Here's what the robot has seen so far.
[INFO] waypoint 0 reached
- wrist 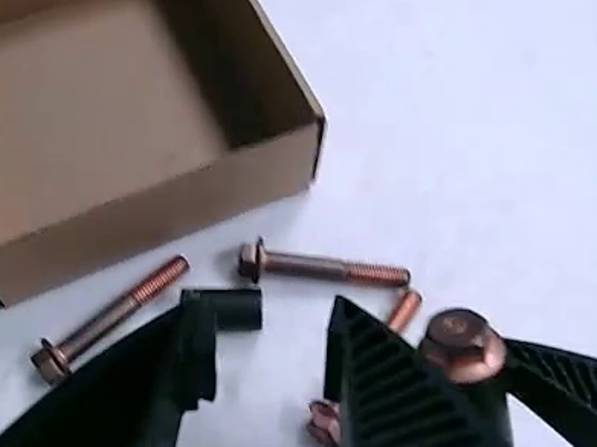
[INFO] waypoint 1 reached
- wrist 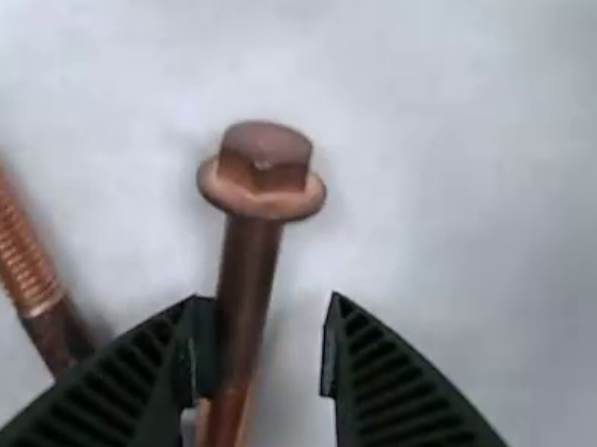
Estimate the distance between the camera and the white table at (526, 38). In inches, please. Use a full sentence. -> Relative to the camera, the white table at (526, 38) sits at a depth of 4.7 inches.
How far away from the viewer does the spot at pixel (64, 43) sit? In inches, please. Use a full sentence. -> From the lens, the spot at pixel (64, 43) is about 4.5 inches away.
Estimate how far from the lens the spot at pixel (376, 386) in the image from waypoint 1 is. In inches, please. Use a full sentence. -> As far as I can tell, the spot at pixel (376, 386) in the image from waypoint 1 is 4.2 inches from the camera.
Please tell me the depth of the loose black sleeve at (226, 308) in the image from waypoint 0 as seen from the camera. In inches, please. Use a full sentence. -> The image puts the loose black sleeve at (226, 308) in the image from waypoint 0 at a depth of 11.5 inches.
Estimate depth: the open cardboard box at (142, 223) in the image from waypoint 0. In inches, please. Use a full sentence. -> The open cardboard box at (142, 223) in the image from waypoint 0 has a depth from the camera of 11.9 inches.
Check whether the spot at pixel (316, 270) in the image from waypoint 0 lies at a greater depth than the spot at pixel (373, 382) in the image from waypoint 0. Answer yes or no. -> yes
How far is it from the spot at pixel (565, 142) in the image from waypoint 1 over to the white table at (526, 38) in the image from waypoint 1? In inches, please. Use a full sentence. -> The distance from the spot at pixel (565, 142) in the image from waypoint 1 to the white table at (526, 38) in the image from waypoint 1 is 0.8 inches.
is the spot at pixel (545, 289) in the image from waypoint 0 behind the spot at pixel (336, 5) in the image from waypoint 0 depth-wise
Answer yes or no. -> no
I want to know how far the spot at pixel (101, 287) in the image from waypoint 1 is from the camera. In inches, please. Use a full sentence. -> The distance between the lens and the spot at pixel (101, 287) in the image from waypoint 1 is 5.4 inches.
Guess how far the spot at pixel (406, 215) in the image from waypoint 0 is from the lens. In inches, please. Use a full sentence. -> The spot at pixel (406, 215) in the image from waypoint 0 lies at roughly 13.3 inches from the camera.
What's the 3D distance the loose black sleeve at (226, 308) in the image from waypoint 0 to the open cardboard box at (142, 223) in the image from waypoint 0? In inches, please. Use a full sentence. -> Going straight from the loose black sleeve at (226, 308) in the image from waypoint 0 to the open cardboard box at (142, 223) in the image from waypoint 0 covers 2.1 inches.
